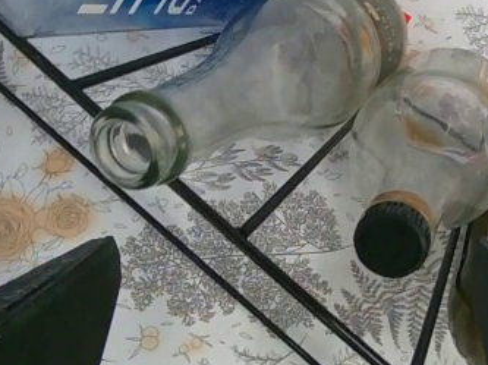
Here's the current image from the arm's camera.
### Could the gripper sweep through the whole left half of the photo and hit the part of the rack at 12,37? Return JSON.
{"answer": "yes"}

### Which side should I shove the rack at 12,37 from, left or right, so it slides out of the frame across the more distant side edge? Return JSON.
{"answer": "left"}

